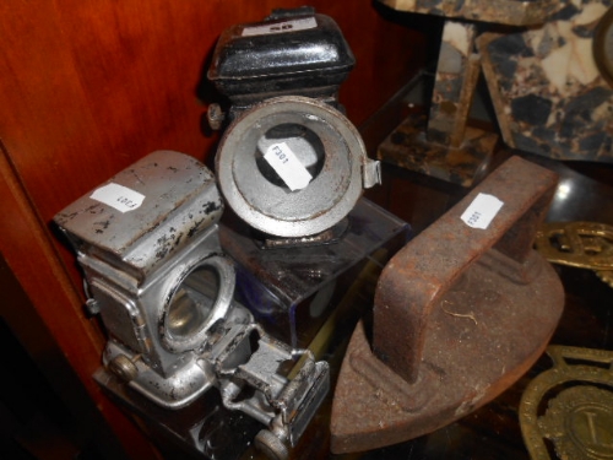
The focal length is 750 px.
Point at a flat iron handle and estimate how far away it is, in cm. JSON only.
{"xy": [454, 258], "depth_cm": 30.0}
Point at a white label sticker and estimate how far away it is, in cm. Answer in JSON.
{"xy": [281, 27], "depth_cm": 33.6}
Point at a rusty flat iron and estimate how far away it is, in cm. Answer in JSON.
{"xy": [451, 317], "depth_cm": 35.9}
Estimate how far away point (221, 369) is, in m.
0.330
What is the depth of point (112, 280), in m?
0.306
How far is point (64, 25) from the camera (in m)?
0.299
